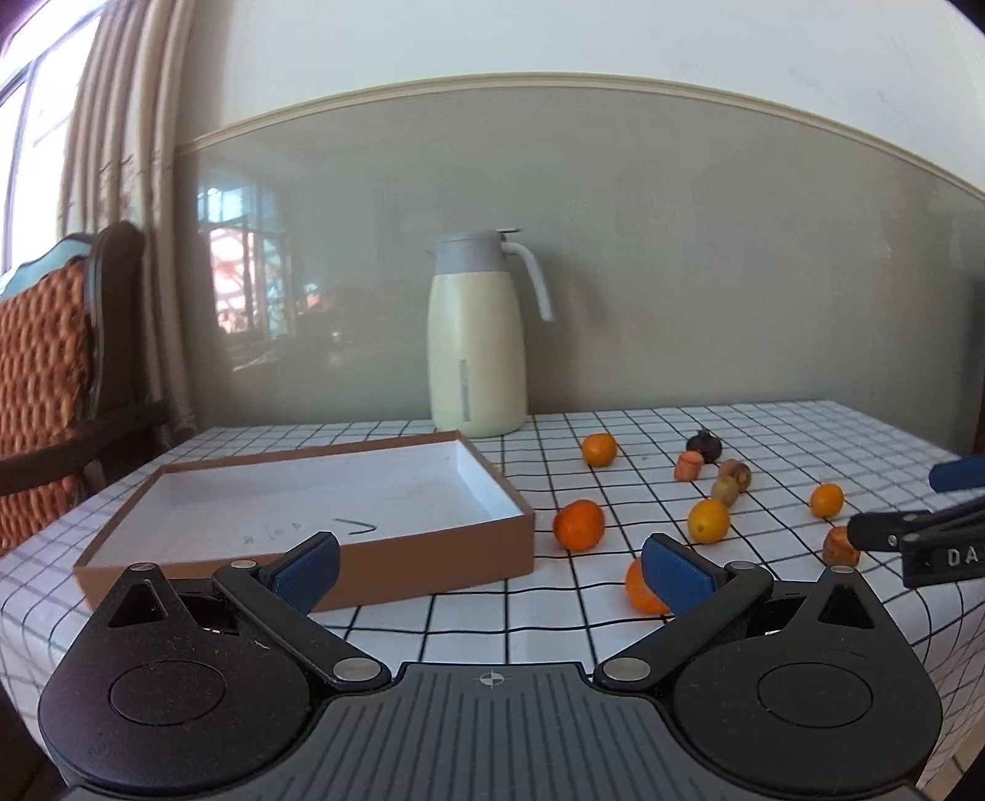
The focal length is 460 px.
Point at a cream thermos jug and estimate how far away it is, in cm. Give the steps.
Pixel: (478, 345)
Edges: (490, 230), (490, 437)
Apparent size = 437 - 230 = 207 px
True size ≈ 27.3 cm
Distance = focal length × true size / apparent size = 460 × 27.3 / 207 = 60.7 cm
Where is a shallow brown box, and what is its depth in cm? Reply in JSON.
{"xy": [431, 555], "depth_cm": 28.1}
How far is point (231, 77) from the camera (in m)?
0.605
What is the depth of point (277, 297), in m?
0.708
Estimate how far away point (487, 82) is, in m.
0.609
